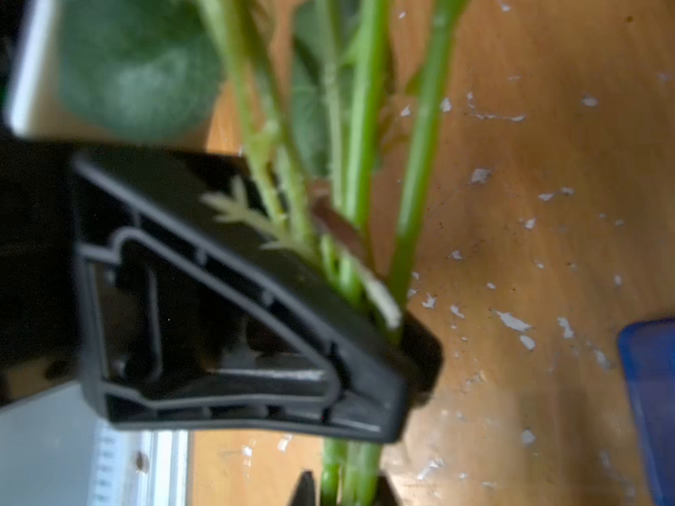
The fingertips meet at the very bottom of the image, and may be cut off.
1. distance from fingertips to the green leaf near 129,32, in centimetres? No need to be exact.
about 11 cm
